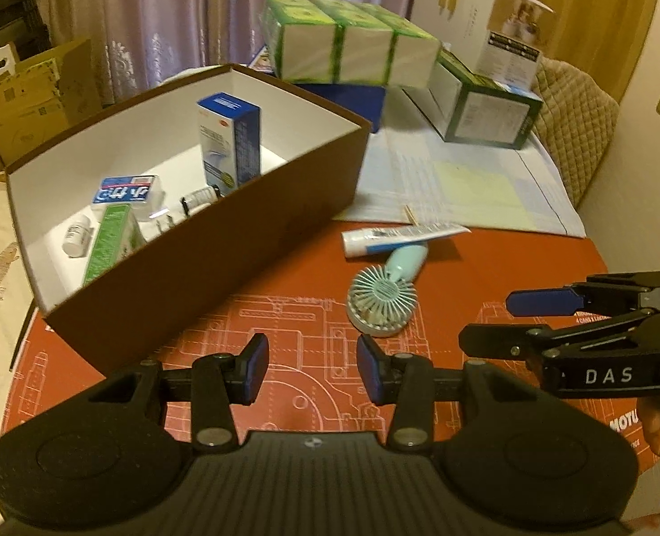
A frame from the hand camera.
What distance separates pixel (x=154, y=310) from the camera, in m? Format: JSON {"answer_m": 0.233}
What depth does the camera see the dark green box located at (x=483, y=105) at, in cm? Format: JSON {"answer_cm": 49.3}
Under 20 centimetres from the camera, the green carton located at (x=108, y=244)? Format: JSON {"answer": false}
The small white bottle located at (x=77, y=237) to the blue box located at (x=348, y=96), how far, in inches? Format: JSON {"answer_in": 16.9}
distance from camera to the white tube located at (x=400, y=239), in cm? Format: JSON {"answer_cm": 34.5}
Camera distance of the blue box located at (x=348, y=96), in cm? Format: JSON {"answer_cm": 47.1}
